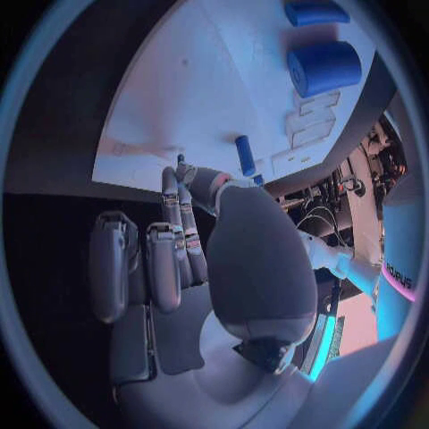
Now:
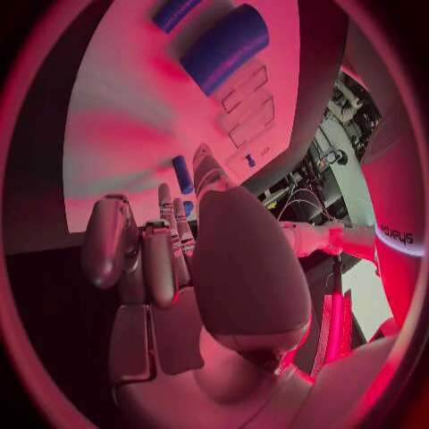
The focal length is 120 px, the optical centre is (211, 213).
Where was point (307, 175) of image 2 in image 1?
[327, 194]
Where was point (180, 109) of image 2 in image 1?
[265, 92]
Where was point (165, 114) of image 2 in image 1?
[252, 90]
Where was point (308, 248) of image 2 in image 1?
[317, 263]
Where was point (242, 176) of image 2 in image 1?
[276, 175]
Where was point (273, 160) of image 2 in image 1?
[306, 170]
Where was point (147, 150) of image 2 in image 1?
[218, 116]
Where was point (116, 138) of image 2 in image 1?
[196, 88]
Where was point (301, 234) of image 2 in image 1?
[315, 248]
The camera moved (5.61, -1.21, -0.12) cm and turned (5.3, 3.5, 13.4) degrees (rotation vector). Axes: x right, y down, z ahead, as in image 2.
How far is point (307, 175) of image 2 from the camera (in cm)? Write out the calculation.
In image 1: (327, 194)
Lens distortion: too large to triangulate
Estimated depth ≈ 55.4 cm
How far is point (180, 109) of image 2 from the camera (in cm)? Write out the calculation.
In image 1: (265, 92)
Lens distortion: too large to triangulate
Estimated depth ≈ 10.1 cm
